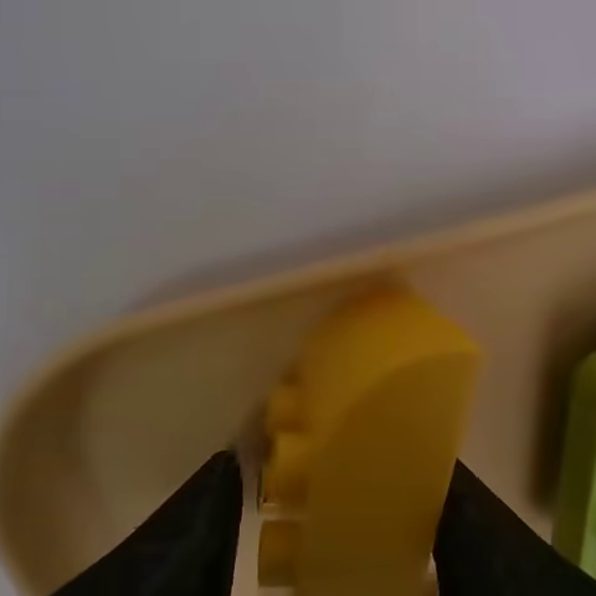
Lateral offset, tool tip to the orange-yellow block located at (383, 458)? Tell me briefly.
That's 7 mm right.
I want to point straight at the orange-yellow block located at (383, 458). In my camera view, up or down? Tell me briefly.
Direction: up.
